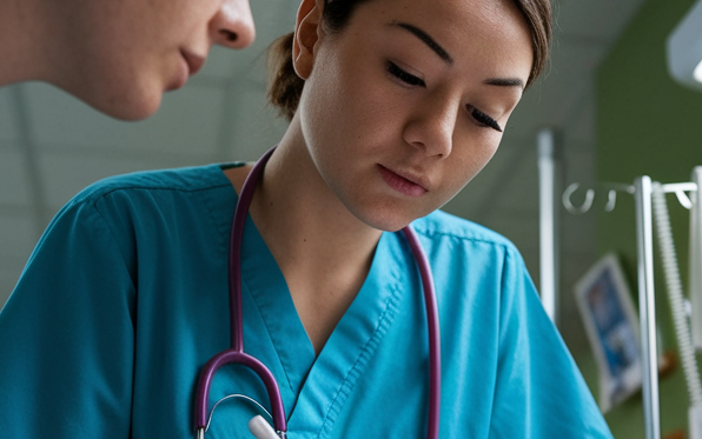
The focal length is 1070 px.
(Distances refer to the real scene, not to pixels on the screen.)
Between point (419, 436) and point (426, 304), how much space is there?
16 centimetres

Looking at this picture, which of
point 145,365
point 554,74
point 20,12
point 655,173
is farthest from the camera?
point 554,74

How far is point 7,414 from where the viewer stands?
99 centimetres

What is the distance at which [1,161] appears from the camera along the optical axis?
399 cm

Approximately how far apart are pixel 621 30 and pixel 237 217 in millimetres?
2355

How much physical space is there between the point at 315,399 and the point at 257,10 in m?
2.19

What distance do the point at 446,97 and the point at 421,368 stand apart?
302mm

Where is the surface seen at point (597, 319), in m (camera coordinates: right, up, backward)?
(0.77, -0.31, -3.37)

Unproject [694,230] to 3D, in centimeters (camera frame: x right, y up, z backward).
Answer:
(59, -2, -187)

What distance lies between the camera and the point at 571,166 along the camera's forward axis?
402cm

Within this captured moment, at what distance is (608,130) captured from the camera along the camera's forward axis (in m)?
3.31

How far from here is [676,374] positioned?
9.07 ft

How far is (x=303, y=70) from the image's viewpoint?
4.26 feet

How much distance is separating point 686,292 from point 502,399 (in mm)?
1689

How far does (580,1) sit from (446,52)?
213cm

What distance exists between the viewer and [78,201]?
1.17 m

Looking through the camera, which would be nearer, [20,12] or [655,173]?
[20,12]

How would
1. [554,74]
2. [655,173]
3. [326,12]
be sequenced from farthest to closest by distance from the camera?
[554,74], [655,173], [326,12]

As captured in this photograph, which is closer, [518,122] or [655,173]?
[655,173]

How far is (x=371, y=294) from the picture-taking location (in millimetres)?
1234

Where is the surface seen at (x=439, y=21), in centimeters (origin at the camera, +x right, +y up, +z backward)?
(9, 21, -116)

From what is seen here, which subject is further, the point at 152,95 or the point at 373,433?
the point at 373,433

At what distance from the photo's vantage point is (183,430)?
1043 millimetres
